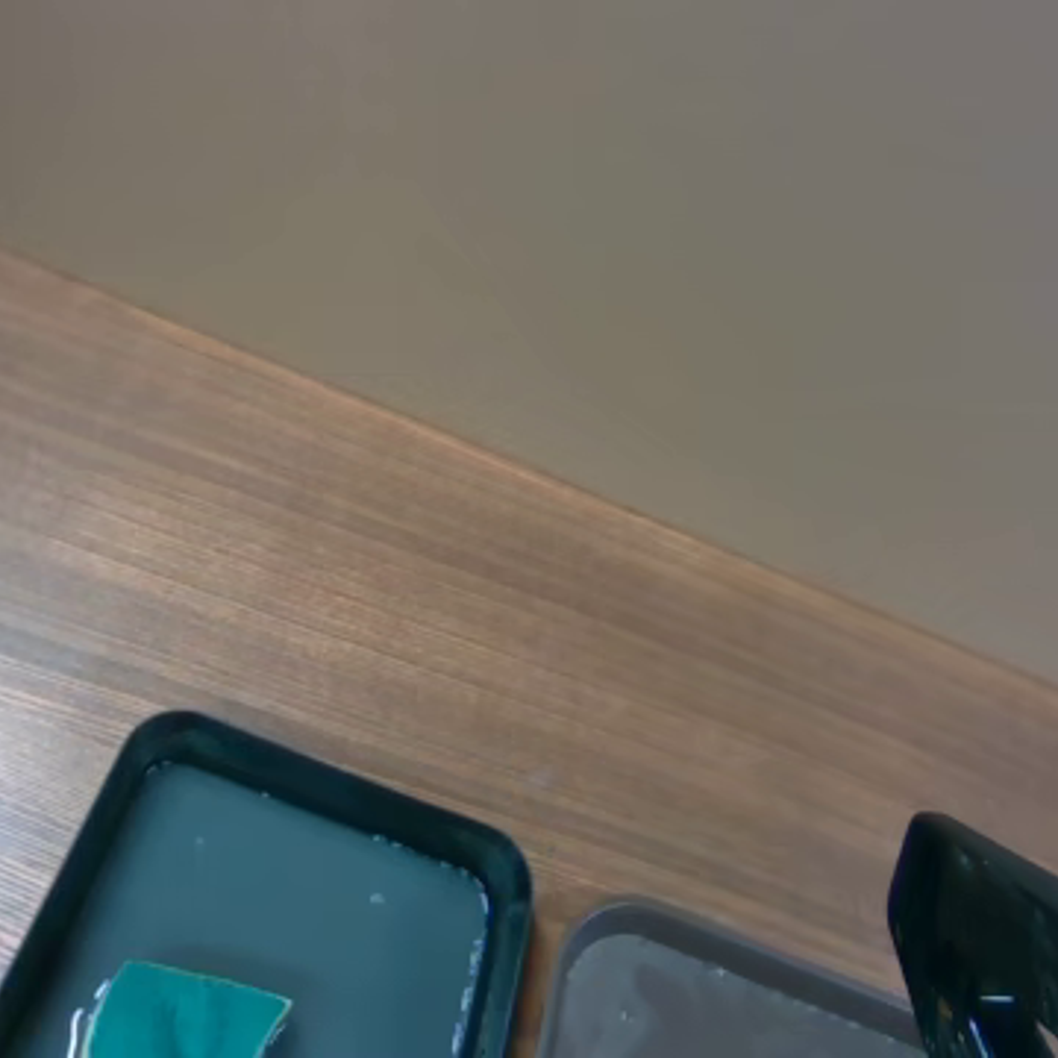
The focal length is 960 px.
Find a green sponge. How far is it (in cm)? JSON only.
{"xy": [171, 1012], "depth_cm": 35.3}
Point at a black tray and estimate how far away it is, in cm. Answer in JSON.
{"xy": [186, 745], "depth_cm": 43.5}
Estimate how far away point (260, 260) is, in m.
0.579
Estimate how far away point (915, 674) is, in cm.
60.8
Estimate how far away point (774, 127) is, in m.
0.445
